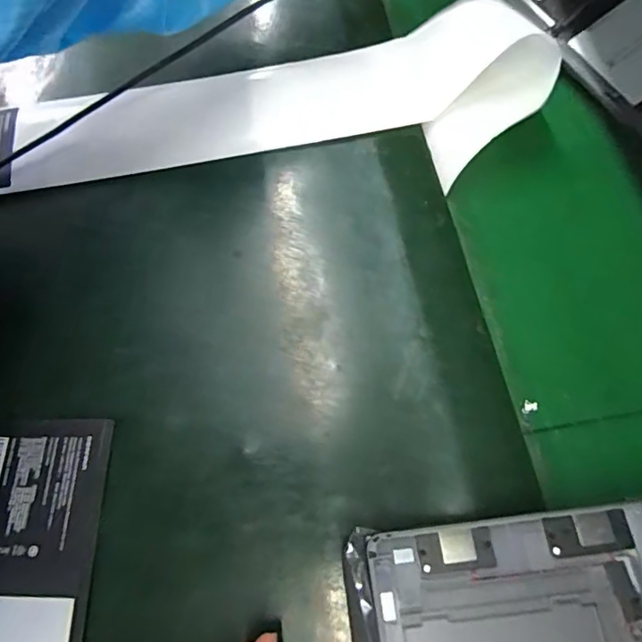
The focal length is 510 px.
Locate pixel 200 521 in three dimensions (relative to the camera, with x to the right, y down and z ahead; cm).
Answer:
(-7.1, 11.7, 30.5)

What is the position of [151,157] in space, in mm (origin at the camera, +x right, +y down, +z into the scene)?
(-131, -126, 380)

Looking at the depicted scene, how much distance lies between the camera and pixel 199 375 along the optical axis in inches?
13.16

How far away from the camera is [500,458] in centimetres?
29.9

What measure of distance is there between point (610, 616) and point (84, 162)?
43.0cm

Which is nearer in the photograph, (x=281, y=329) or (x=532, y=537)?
(x=532, y=537)

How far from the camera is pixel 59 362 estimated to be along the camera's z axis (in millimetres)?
361

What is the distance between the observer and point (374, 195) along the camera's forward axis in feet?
1.195

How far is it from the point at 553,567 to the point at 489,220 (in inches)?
8.56

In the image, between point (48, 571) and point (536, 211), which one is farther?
point (536, 211)

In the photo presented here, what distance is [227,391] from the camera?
0.329 meters

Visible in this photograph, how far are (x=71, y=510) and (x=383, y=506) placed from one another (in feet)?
0.607

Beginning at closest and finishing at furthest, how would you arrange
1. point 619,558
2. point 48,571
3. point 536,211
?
point 619,558 → point 48,571 → point 536,211

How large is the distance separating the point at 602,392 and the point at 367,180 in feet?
0.679

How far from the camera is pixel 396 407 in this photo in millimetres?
314

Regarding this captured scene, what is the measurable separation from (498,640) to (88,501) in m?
0.235

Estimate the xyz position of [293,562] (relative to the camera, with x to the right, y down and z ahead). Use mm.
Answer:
(-16, 134, 294)

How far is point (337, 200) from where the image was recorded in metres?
0.367

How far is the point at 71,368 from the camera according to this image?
0.356 metres

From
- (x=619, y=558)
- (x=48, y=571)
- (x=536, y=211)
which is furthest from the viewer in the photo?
(x=536, y=211)

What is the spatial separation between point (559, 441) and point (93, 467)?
0.282 meters

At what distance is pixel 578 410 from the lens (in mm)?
317

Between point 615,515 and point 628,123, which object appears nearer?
point 615,515
